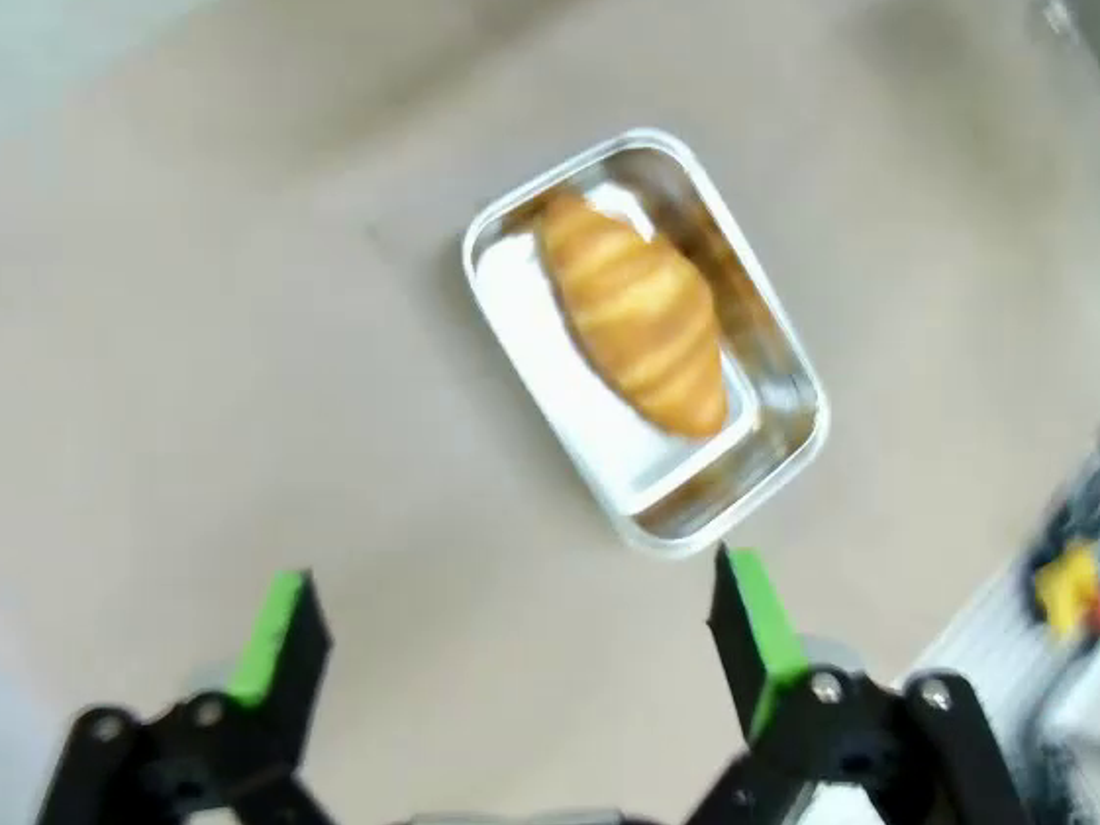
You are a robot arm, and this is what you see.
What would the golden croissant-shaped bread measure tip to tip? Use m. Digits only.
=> 0.134
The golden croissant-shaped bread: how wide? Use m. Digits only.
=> 0.070
